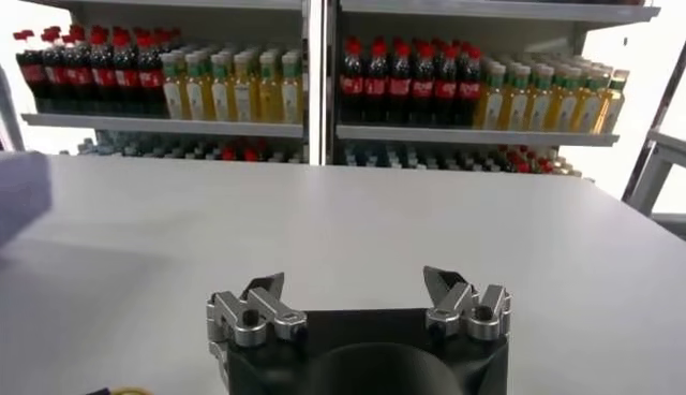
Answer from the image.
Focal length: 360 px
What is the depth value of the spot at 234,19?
around 1.300 metres
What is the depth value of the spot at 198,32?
around 1.320 metres
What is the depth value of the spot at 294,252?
around 0.378 metres
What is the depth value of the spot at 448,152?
around 1.366 metres
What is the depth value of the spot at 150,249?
around 0.372 metres
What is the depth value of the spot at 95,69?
around 1.062 metres
